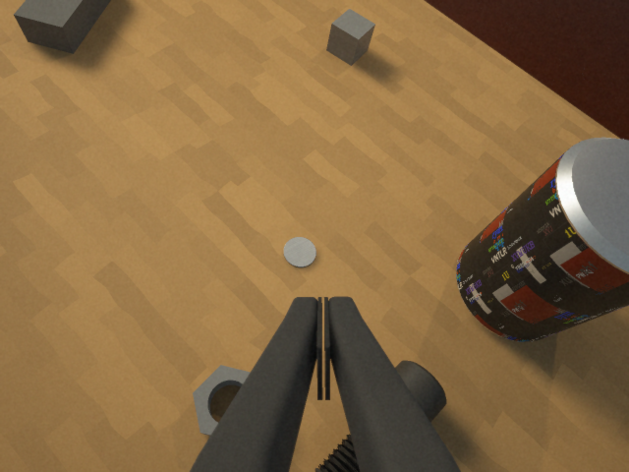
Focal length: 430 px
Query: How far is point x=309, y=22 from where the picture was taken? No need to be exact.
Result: 15 inches
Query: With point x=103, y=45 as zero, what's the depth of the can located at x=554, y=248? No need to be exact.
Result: -5 inches
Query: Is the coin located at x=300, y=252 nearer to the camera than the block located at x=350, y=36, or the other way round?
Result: the coin
